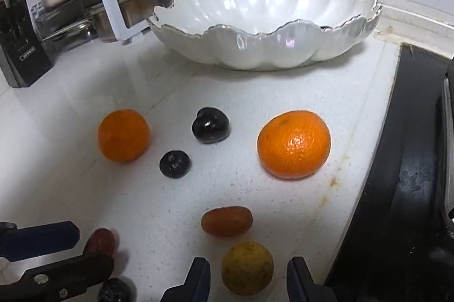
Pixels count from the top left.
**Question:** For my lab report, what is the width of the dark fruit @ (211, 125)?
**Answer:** Best guess: 2.7 centimeters.

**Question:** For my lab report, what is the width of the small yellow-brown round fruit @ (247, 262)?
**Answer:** Best guess: 2.5 centimeters.

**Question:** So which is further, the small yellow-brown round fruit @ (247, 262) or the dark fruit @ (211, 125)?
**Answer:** The dark fruit is deeper.

